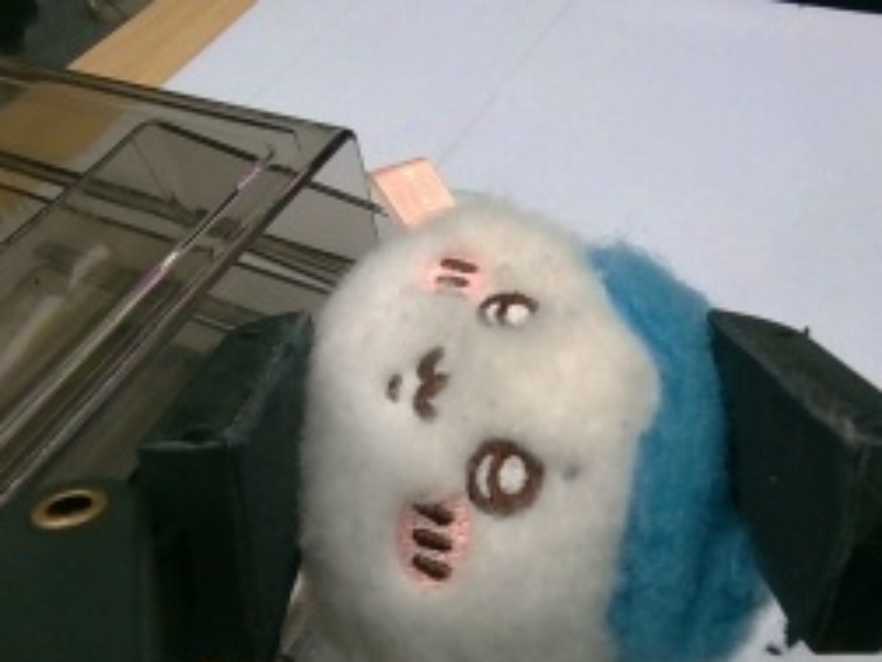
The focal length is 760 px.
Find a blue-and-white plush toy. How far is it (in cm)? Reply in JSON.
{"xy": [533, 565], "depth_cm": 8.4}
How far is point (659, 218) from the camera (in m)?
0.268
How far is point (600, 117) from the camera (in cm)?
30.4
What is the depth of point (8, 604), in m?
0.061
